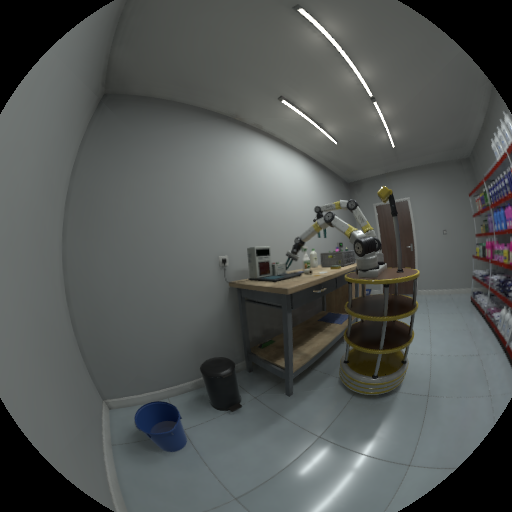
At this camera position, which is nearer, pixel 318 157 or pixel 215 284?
pixel 215 284

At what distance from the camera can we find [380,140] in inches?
71.36

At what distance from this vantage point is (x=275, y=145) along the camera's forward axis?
2.00 metres

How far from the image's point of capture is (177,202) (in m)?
1.22

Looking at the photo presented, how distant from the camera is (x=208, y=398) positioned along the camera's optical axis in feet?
3.43

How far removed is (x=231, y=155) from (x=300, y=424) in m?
2.29

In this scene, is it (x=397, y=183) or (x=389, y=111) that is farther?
(x=397, y=183)

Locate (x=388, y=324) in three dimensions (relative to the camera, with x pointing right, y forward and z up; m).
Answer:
(1.084, 1.081, -0.560)

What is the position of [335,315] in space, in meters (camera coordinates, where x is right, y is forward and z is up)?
(1.025, 2.027, -0.767)

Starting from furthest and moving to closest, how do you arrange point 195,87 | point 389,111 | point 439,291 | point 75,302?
point 439,291 → point 389,111 → point 195,87 → point 75,302

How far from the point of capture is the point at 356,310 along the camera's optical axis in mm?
1012

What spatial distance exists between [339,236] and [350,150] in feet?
5.05

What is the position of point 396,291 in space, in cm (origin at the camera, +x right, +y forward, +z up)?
(114.4, 109.7, -28.9)

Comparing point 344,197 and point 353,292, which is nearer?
point 353,292

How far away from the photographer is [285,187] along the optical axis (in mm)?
2033

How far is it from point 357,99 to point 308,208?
5.299 ft

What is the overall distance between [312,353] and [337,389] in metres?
0.39

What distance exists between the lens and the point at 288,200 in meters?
2.05

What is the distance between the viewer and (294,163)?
221.7 centimetres

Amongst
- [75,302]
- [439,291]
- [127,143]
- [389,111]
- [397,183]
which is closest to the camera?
[75,302]

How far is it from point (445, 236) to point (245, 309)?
155.51 inches

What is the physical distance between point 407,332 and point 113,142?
8.641ft

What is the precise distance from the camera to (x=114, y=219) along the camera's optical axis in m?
0.91
